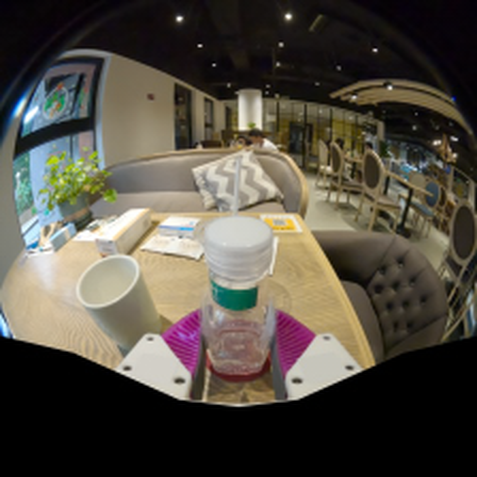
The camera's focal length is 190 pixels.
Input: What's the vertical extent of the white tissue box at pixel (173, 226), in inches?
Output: Its top is 0.9 inches up.
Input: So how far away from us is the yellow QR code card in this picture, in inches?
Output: It's 19.1 inches away.
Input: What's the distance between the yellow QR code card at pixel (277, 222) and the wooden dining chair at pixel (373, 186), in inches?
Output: Best guess: 75.7 inches.
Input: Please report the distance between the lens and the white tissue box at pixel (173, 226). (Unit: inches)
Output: It's 16.4 inches away.
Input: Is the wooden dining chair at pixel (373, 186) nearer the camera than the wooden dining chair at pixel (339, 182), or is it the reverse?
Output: That would be the wooden dining chair at pixel (373, 186).
